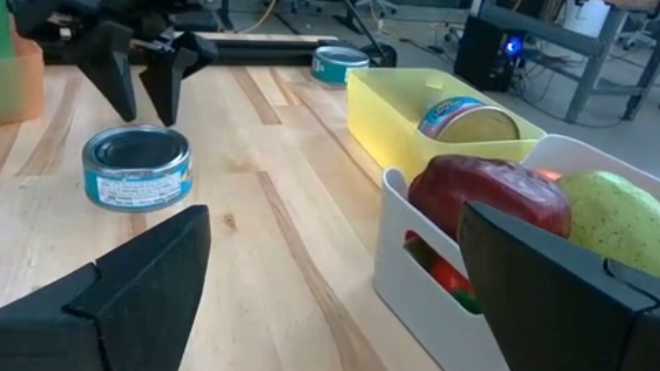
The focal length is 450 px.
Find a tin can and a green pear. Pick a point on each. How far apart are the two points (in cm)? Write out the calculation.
Tin can: at (461, 121), depth ≈ 38.1 cm
Green pear: at (626, 228), depth ≈ 22.3 cm
Offset in the image plane ≈ 7.1 cm
Depth offset = 38.1 − 22.3 = 15.8 cm
Total distance = √(offset in the image plane² + depth offset²) = √(7.1² + 15.8²) = 17.3 cm
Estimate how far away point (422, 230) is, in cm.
23.9
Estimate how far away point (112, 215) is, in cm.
33.7
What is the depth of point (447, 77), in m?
0.535
